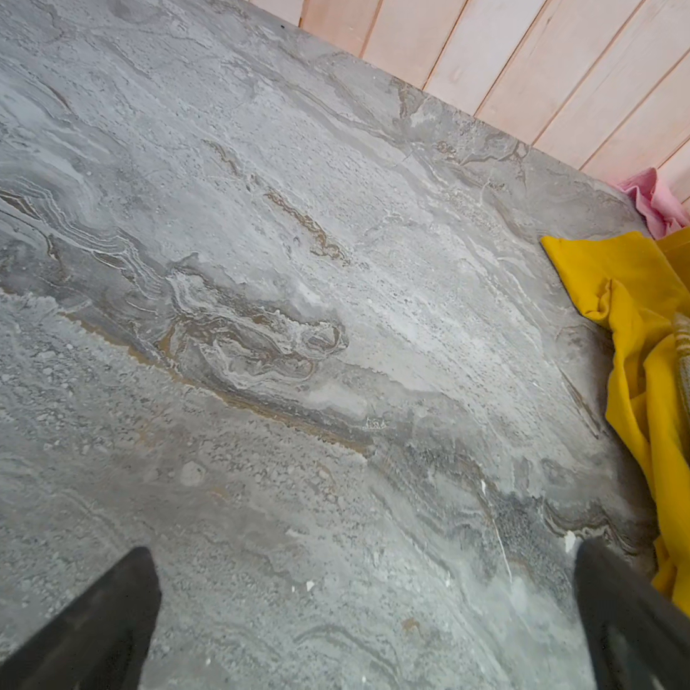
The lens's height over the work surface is 20.8 centimeters.
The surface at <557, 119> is 2.0 centimeters above the work surface.
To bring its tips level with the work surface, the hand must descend 10.8 centimeters.
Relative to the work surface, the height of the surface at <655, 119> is 6.2 centimeters.
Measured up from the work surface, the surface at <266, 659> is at 0.0 centimeters.
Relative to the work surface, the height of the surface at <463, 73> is 1.8 centimeters.
